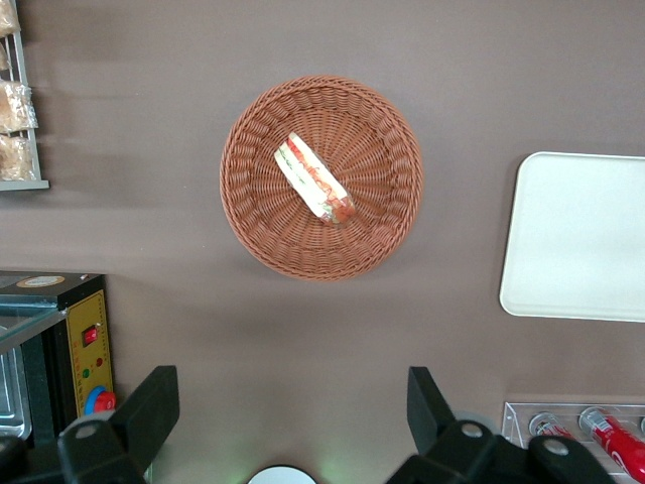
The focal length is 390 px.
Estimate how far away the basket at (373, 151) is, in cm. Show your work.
Actual span ~ 29.1 cm
Edge pixels: (321, 76), (321, 280)
Span in the image = 280 - 76 = 204 px
Distance = focal length * actual span / span in the image = 390 * 29.1 / 204 = 55.6 cm
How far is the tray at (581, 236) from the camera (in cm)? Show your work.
Actual span ~ 26.8 cm
Edge pixels: (571, 318), (579, 154)
Span in the image = sqrt((579 - 571)**2 + (318 - 154)**2) = 164 px
Distance = focal length * actual span / span in the image = 390 * 26.8 / 164 = 63.7 cm
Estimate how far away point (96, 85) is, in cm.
59.3
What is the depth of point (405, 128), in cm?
54.4
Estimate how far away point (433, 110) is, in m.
0.590
